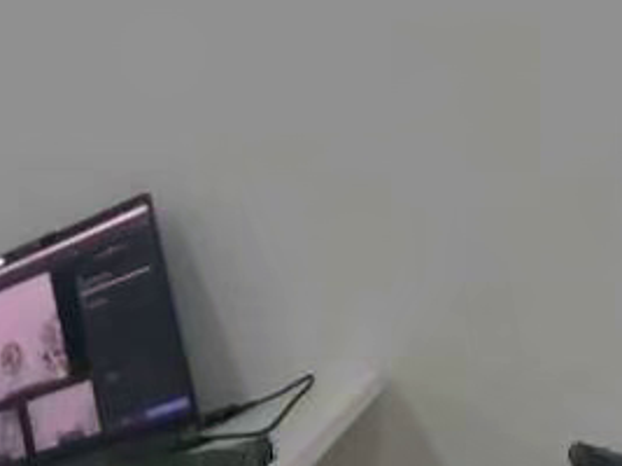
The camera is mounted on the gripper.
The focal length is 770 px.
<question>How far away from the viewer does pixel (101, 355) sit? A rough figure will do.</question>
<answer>85 cm.</answer>
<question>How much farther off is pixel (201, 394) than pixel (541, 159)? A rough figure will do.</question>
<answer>18 cm.</answer>
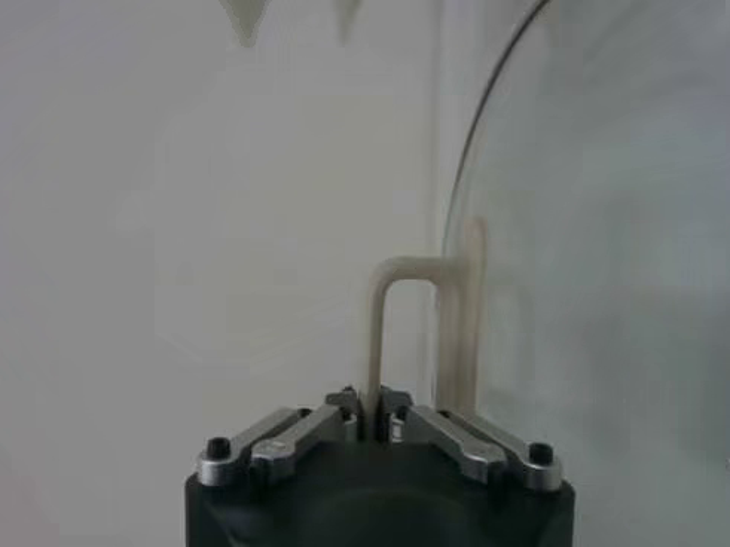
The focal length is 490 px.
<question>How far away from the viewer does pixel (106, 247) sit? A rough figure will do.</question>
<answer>58 cm.</answer>
